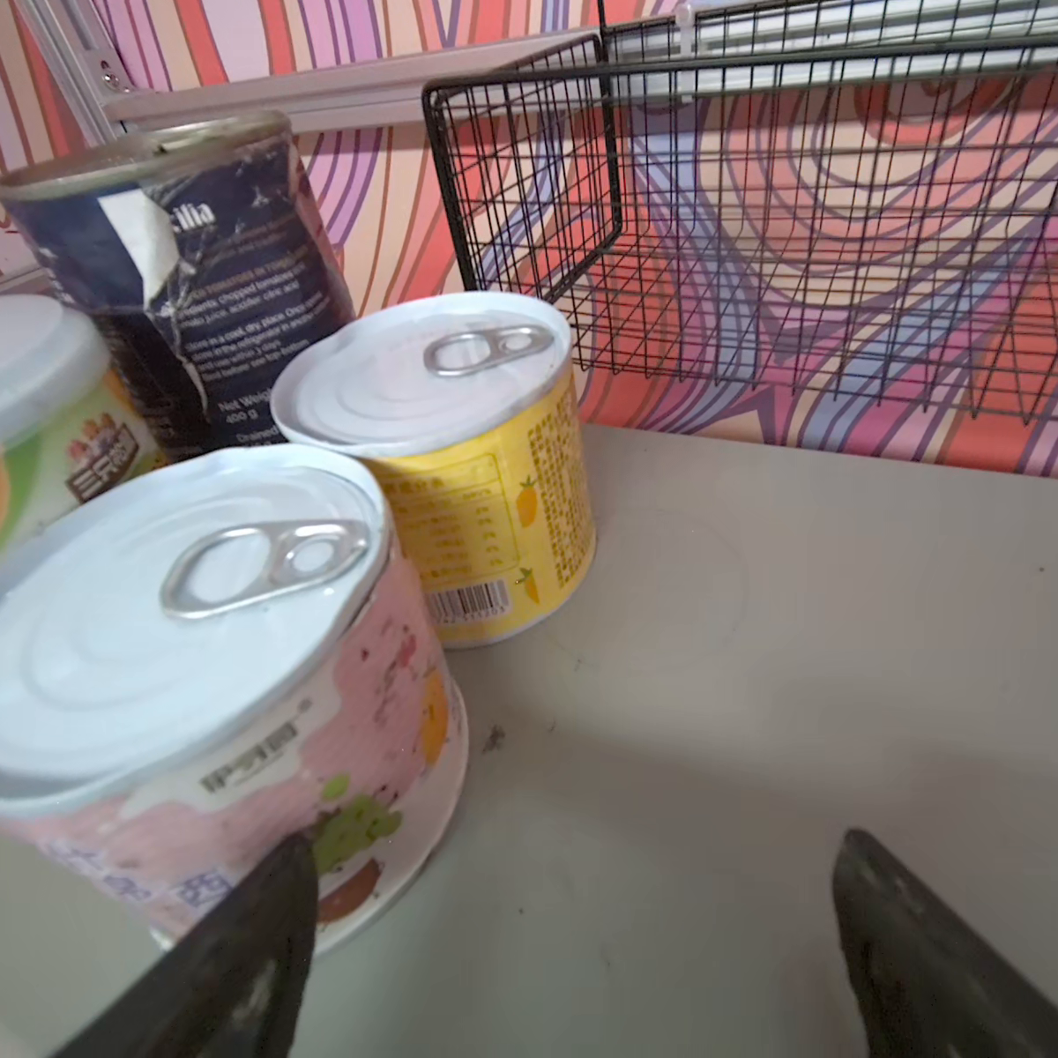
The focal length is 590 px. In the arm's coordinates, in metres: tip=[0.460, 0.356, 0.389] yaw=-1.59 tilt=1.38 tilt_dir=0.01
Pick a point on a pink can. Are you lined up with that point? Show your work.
Pink can: at (179, 692)
Where the gripper would land, going straight down: (577, 929)
Error right in the picture: about -0.047 m
Error up in the picture: about 0.010 m
Picture right, in the arm's axes = (cos(yaw), sin(yaw)) = (cos(-1.59), sin(-1.59)) = (-0.019, -1.000)
Picture up, in the arm's axes = (-sin(yaw), cos(yaw)) = (1.000, -0.019)
Move = error right * picture right + error up * picture up = -0.047 * (-0.019, -1.000) + 0.010 * (1.000, -0.019) = (0.011, 0.047) m
New position = tip + move = (0.460, 0.356) + (0.011, 0.047) = (0.471, 0.403) m
Length of the move = sqrt(0.011^2 + 0.047^2) = 0.048 m
Lined up (within 0.02 m)? 0.048 >= 0.02, so no
